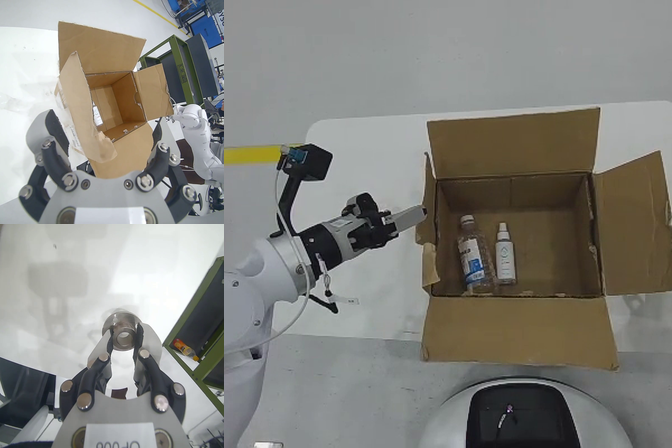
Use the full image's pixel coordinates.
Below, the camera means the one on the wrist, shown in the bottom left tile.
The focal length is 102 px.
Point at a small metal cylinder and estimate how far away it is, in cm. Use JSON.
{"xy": [120, 344], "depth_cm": 11.9}
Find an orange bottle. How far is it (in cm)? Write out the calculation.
Location: (185, 348)
Opposite edges: (173, 340), (198, 360)
Size in the image = √((198 − 173)² + (360 − 340)²) = 32 px
True size ≈ 20.4 cm
Depth = focal length × true size ÷ size in the image = 102 × 20.4 ÷ 32 = 65.0 cm
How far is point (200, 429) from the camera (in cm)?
164.6
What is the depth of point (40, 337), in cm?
15.3
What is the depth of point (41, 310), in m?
0.14
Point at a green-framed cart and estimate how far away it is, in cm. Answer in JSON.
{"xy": [215, 326], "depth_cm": 74.3}
